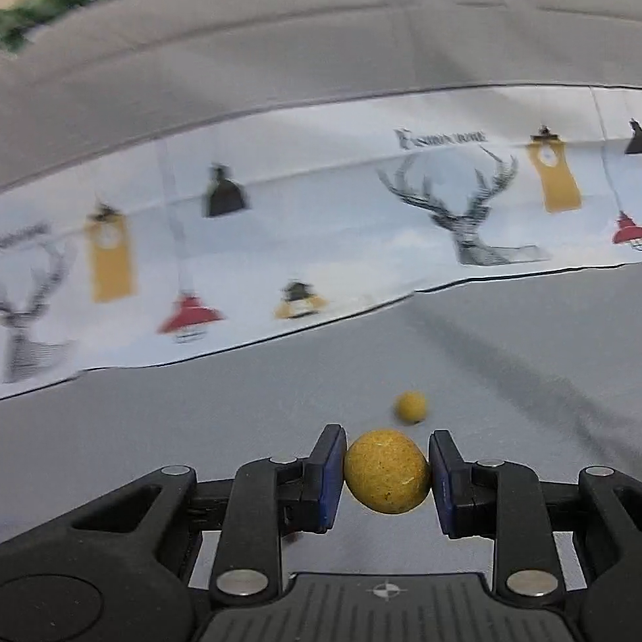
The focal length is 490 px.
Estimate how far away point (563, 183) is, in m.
0.636
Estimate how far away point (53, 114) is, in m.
0.491
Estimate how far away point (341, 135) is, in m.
0.579
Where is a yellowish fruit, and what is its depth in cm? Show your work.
Position in the image: (387, 473)
Opposite edges: (359, 500), (415, 444)
Apparent size = √((415 − 359)² + (500 − 444)²) = 79 px
Actual size ≈ 2.0 cm
Depth = focal length × actual size / apparent size = 490 × 2.0 / 79 = 12.4 cm
